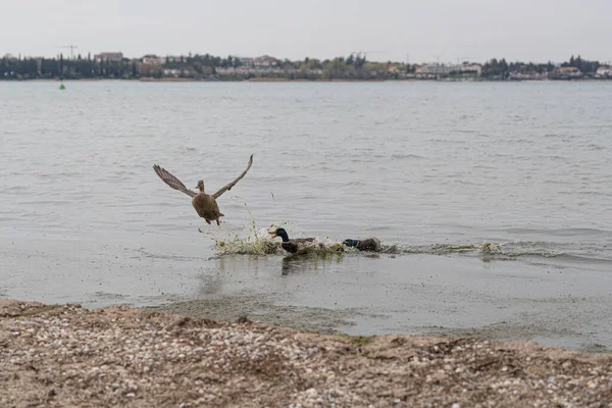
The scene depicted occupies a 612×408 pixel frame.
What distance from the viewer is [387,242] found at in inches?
710

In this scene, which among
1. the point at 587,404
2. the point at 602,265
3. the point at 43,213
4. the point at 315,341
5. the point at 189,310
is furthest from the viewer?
the point at 43,213

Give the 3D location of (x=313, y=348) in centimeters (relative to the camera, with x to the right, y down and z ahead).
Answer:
(8, 152, 915)

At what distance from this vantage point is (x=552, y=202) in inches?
968

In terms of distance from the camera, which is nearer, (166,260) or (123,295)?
(123,295)

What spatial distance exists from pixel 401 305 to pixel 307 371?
4.53 meters

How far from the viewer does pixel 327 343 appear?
9398mm

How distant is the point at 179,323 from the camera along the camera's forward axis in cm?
1019

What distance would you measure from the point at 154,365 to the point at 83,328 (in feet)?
5.80

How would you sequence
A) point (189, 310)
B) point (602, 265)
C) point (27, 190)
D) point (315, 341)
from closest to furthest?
point (315, 341), point (189, 310), point (602, 265), point (27, 190)

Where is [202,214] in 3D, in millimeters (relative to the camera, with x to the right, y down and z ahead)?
(-1853, 192, 15594)

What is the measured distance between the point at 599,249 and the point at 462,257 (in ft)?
9.94

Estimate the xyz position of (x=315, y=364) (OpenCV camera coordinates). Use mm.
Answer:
(97, 1605, 8703)

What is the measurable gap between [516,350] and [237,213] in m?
14.0

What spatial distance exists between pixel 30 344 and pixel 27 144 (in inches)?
1525

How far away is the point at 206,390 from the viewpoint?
8203 millimetres

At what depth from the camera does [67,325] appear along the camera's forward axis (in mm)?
10344

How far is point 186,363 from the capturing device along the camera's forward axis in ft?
29.0

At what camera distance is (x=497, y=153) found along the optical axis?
40.6 meters

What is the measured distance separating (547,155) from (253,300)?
95.7 ft

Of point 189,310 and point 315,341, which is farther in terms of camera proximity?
point 189,310

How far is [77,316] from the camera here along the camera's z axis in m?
10.8

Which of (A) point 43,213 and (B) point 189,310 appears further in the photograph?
(A) point 43,213
